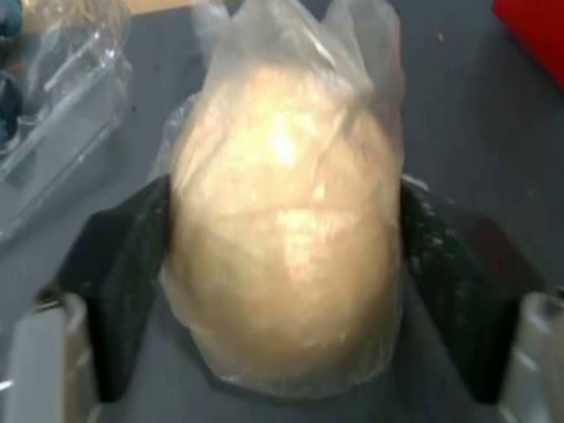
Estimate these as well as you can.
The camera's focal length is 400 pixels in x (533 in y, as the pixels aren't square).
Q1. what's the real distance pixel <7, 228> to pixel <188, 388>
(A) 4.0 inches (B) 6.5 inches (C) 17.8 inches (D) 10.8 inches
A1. (A) 4.0 inches

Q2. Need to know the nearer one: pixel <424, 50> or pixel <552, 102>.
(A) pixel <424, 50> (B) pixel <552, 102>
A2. (B) pixel <552, 102>

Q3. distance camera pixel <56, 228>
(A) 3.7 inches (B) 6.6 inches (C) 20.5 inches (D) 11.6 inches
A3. (B) 6.6 inches

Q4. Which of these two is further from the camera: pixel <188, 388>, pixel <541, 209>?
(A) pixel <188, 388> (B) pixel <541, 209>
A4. (B) pixel <541, 209>

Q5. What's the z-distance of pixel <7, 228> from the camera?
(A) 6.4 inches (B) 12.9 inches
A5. (A) 6.4 inches

